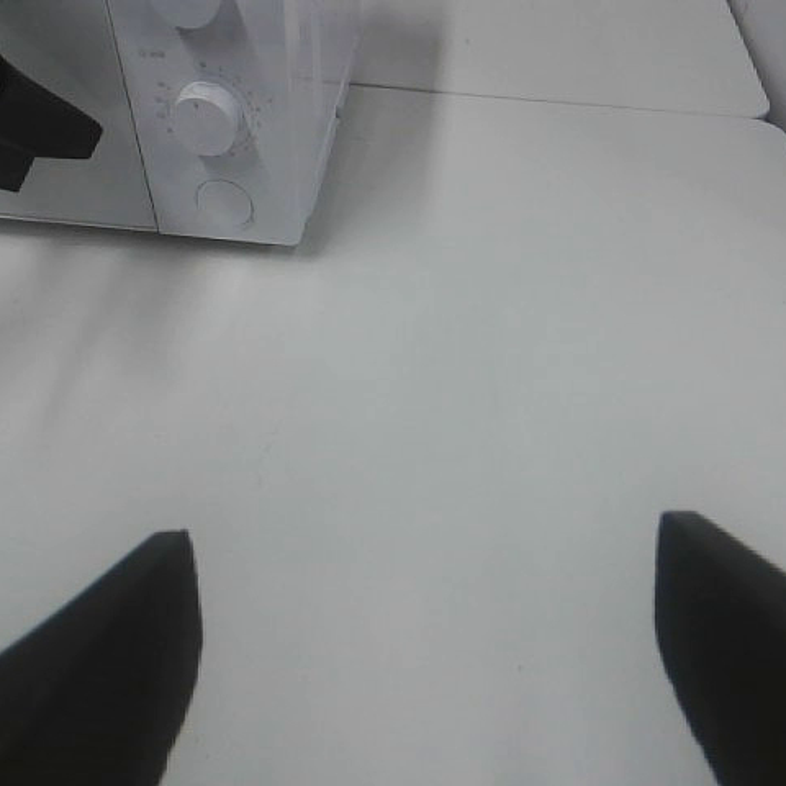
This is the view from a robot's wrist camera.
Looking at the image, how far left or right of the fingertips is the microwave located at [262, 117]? Estimate: 83 millimeters left.
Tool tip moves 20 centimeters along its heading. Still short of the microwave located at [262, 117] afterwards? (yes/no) yes
